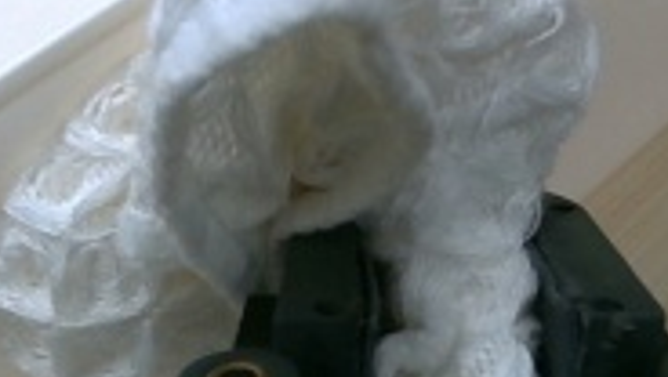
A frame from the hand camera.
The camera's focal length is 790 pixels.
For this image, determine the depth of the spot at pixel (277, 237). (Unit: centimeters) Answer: About 9.2 centimeters from the camera.
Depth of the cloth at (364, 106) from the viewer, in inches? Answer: The cloth at (364, 106) sits about 3.2 inches away.
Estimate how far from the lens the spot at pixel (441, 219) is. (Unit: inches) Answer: The camera is 3.4 inches from the spot at pixel (441, 219).
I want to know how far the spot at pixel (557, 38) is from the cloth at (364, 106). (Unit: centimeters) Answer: Somewhere around 2.4 centimeters.
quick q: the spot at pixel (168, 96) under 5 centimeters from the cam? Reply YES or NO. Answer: NO
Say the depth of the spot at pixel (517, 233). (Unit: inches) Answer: Estimated at 3.5 inches.
